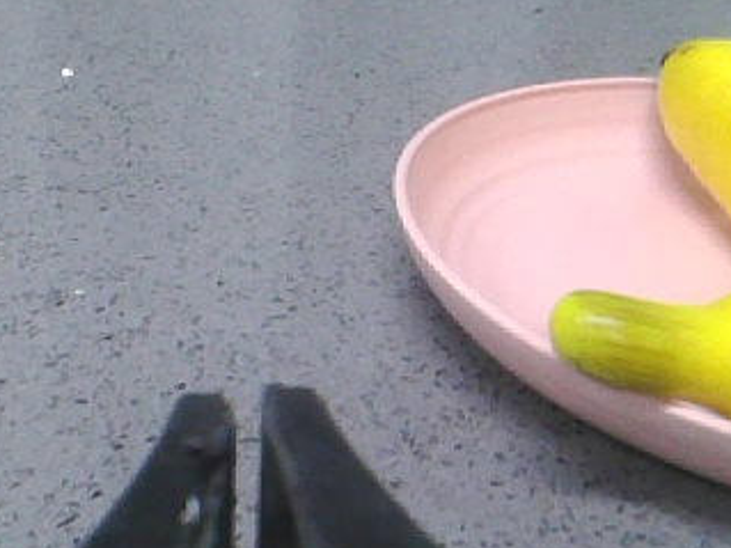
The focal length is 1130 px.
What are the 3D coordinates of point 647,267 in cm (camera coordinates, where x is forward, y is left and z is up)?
(32.1, -7.7, 0.2)

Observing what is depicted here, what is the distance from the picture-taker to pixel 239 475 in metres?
0.100

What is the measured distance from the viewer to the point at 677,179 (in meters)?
0.360

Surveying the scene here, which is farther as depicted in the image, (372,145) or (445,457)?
(372,145)

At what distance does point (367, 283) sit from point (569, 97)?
109 mm

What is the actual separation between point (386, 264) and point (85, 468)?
11.5 centimetres

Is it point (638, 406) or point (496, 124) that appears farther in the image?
point (496, 124)

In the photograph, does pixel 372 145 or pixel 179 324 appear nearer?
pixel 179 324

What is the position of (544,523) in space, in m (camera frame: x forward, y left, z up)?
(0.230, -0.034, -0.048)

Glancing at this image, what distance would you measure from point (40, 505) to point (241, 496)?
0.424ft

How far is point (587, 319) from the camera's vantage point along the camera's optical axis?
0.219m

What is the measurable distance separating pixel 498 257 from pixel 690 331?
0.097 m

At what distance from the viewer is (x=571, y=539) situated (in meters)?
0.227

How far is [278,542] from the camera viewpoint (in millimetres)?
93

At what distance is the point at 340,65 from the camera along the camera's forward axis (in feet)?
1.508

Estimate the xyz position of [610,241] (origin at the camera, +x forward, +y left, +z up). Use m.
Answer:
(0.332, -0.069, 0.009)

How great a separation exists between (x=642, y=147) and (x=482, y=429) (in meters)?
0.154

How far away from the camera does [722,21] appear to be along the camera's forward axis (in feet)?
1.848

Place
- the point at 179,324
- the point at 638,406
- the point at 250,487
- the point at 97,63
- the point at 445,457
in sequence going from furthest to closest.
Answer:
the point at 97,63 > the point at 179,324 > the point at 445,457 > the point at 638,406 > the point at 250,487

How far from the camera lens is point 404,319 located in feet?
0.951

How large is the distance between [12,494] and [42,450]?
0.046 feet

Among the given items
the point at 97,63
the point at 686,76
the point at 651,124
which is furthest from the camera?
the point at 97,63

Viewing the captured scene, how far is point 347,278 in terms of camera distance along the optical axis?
305 mm
